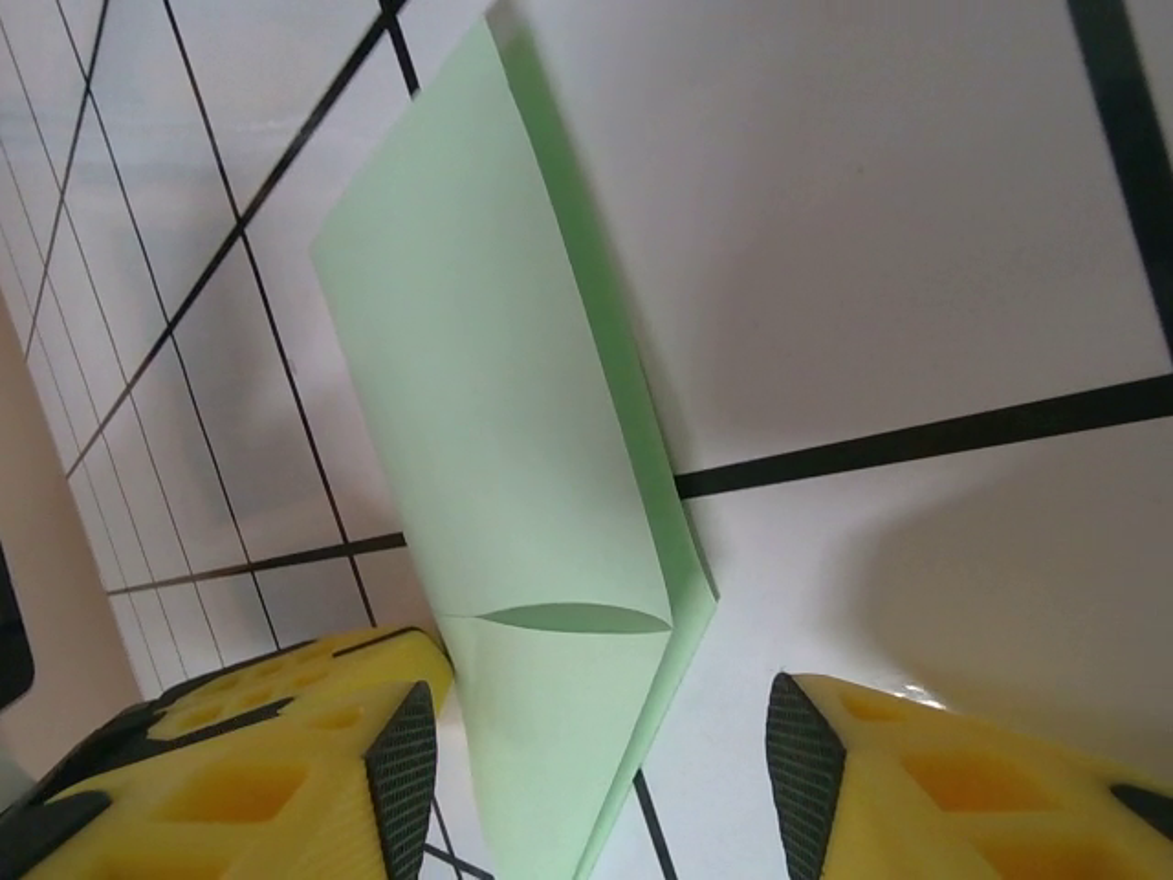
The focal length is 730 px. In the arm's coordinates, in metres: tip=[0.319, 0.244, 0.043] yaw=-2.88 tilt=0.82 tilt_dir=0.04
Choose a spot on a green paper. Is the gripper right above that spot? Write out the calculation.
Green paper: at (473, 288)
Spot straight below the gripper: (743, 624)
Offset right in the picture ≈ -0.062 m
Offset up in the picture ≈ 0.049 m
Picture right, in the arm's axes = (cos(yaw), sin(yaw)) = (cos(-2.88), sin(-2.88)) = (-0.966, -0.259)
Picture up, in the arm's axes = (-sin(yaw), cos(yaw)) = (0.259, -0.966)
Move = offset right × picture right + offset up × picture up = -0.062 × (-0.966, -0.259) + 0.049 × (0.259, -0.966) = (0.073, -0.031) m
Target = tip + move = (0.319, 0.244) + (0.073, -0.031) = (0.392, 0.213) m
Distance to move = √(0.073² + (-0.031)²) = 0.079 m
Lined up (within 0.02 m)? 0.079 ≥ 0.02, so no
